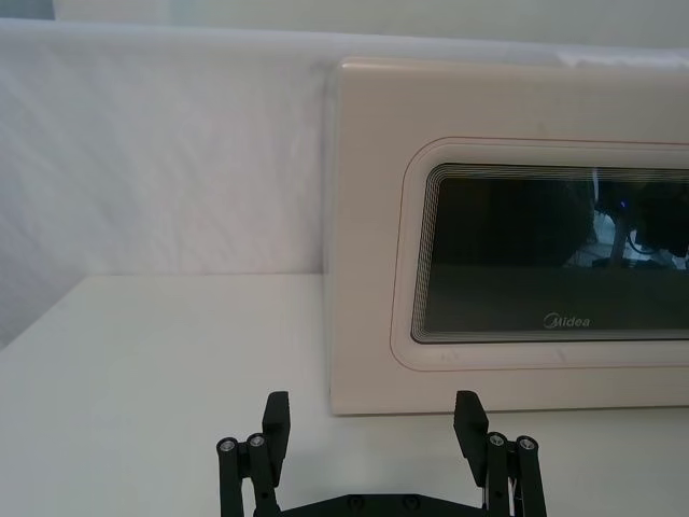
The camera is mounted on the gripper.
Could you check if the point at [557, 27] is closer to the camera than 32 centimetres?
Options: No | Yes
No
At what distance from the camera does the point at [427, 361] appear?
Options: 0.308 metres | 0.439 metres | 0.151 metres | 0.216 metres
0.308 metres
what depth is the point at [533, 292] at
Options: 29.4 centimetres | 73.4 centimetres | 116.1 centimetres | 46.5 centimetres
29.4 centimetres
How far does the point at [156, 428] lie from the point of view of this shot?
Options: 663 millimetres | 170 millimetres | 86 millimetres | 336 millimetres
336 millimetres
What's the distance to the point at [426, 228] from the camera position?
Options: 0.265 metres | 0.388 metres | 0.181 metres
0.265 metres
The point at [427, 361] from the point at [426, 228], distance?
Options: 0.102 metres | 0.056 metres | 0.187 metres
0.102 metres
